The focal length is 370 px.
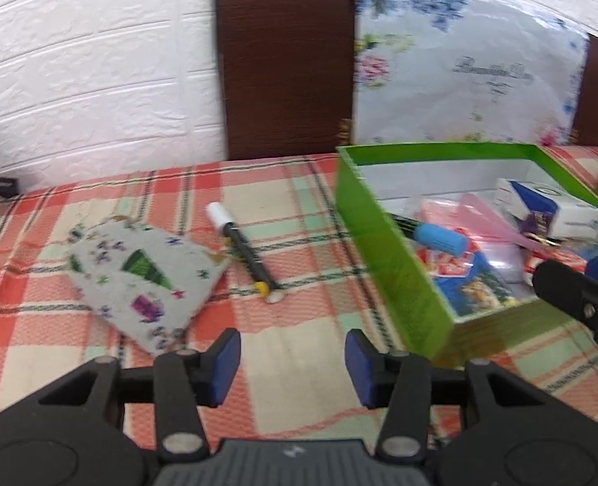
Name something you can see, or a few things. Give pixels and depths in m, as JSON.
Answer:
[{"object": "plaid cloth", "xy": [29, 328], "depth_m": 0.244}, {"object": "green box", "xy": [393, 269], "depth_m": 0.259}]

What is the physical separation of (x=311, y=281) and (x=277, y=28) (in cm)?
29.5

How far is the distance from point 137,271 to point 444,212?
26.4 centimetres

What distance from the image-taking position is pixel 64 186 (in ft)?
1.387

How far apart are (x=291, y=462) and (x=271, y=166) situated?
0.421m

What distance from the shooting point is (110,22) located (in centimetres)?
33.5

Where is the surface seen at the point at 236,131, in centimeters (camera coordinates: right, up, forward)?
(-7.9, 14.3, 45.3)

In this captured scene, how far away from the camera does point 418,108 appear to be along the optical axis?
0.480 meters

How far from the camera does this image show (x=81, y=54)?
0.347 metres

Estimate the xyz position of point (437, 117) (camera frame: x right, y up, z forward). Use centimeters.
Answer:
(20.3, 18.5, 49.5)

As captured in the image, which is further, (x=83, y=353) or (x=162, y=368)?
(x=83, y=353)

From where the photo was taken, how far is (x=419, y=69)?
17.34 inches

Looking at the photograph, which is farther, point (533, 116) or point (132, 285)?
point (533, 116)

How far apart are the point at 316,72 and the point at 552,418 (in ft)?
1.454

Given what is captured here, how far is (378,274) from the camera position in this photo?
0.292m

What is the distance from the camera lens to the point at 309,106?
0.452m

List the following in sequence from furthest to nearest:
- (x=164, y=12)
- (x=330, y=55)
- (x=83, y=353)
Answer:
(x=330, y=55)
(x=164, y=12)
(x=83, y=353)

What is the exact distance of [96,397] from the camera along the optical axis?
0.230 ft
